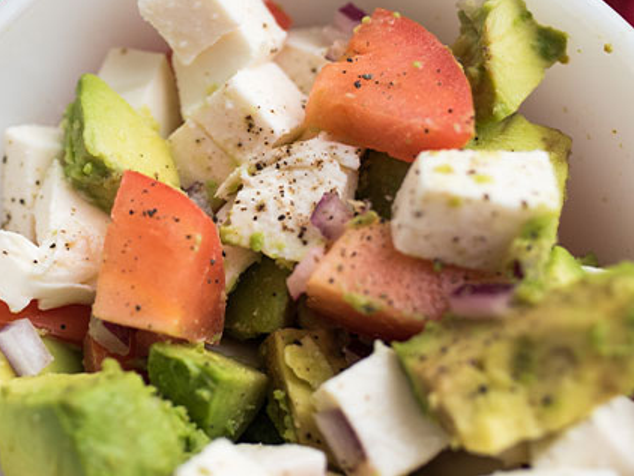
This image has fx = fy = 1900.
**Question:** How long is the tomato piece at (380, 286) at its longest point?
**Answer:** 2.7 cm

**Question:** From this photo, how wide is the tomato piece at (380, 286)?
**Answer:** 1.8 cm

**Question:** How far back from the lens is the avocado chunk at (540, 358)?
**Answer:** 27.5 cm

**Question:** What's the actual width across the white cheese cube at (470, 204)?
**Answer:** 1.9 cm

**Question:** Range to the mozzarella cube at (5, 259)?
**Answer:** 30.2 cm

